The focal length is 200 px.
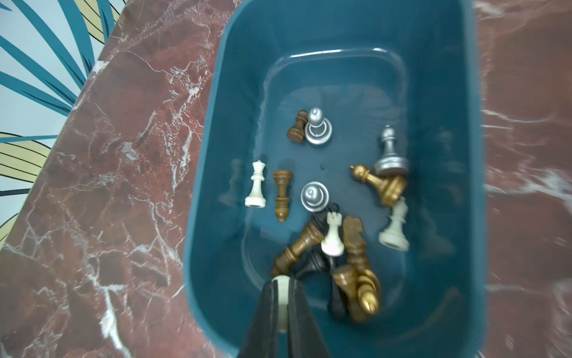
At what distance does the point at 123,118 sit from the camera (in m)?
0.267

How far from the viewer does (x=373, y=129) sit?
17.8cm

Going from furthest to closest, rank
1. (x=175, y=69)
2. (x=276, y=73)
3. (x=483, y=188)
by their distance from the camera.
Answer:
1. (x=175, y=69)
2. (x=276, y=73)
3. (x=483, y=188)

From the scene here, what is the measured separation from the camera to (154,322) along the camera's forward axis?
0.205 m

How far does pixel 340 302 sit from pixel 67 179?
0.369 m

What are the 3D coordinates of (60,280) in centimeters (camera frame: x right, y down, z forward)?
(-26.9, 11.9, 24.6)

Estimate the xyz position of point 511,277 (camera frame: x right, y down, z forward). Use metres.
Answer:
(0.162, 0.066, 0.141)

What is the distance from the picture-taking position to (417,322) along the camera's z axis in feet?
0.399

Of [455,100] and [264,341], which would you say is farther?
[455,100]

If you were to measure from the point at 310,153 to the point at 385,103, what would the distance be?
77 mm

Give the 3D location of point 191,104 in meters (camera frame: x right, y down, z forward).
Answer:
(-0.106, -0.080, 0.241)

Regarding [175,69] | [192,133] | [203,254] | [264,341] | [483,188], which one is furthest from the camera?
[175,69]

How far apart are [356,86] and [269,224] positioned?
145mm

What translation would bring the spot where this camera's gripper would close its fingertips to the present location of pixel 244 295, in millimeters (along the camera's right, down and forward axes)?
(-30, 39, 68)

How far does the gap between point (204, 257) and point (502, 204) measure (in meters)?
0.223

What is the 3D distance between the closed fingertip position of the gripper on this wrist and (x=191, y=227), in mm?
76

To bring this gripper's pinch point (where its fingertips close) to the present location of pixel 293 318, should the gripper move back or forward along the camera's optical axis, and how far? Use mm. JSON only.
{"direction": "back", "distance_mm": 24}

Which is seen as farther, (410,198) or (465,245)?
(410,198)

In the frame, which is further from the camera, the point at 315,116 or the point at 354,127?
the point at 354,127

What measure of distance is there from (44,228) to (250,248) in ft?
0.985

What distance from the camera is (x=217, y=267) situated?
0.513 ft

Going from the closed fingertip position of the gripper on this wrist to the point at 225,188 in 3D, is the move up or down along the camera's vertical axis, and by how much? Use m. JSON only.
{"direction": "up", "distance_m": 0.041}

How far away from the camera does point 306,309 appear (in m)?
0.074

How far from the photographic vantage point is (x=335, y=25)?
177 mm

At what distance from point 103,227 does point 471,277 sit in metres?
0.339

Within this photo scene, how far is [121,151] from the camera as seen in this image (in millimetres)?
257

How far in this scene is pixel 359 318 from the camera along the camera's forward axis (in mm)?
140
